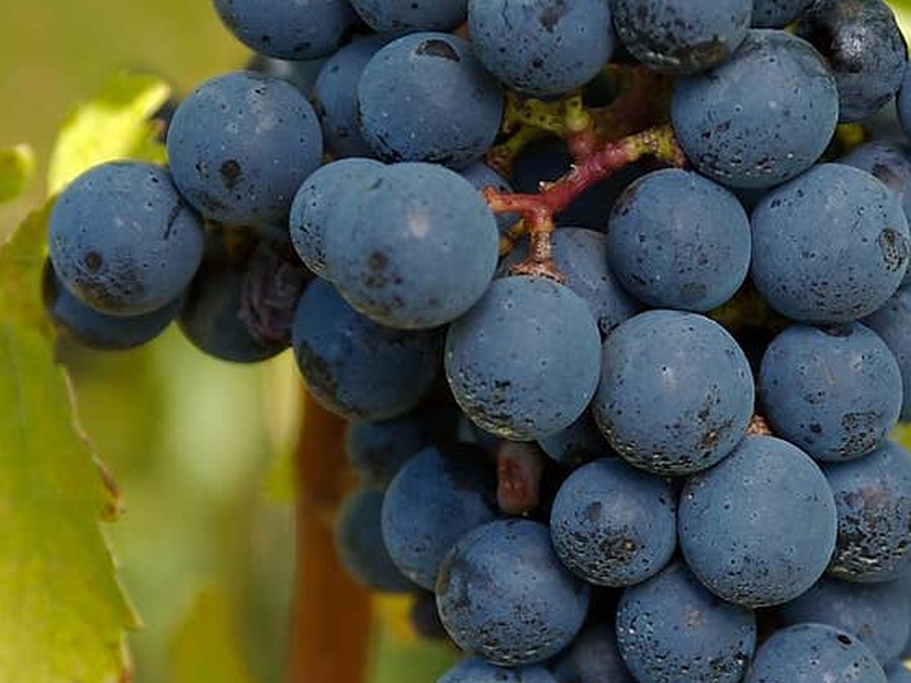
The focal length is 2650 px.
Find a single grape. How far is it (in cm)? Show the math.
Pixel: (758, 522)
Edges: (732, 603), (786, 441)
Apparent size = √((786 - 732)² + (603 - 441)²) = 171 px
Actual size ≈ 1.3 cm
Depth = focal length · actual size / apparent size = 2650 · 1.3 / 171 = 20.1 cm
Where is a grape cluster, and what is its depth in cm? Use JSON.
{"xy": [622, 407], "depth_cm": 19.2}
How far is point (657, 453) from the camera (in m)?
0.193
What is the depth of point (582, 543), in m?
0.197
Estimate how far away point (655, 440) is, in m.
0.192
